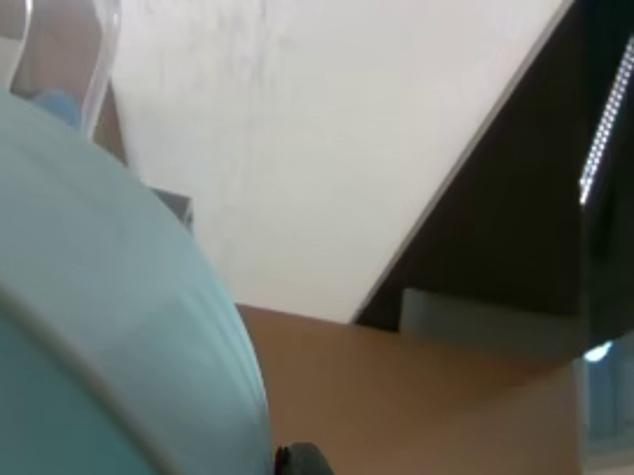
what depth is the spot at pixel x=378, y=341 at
134.9 cm
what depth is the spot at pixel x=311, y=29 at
61.6 cm
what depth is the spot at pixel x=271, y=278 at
117.6 cm
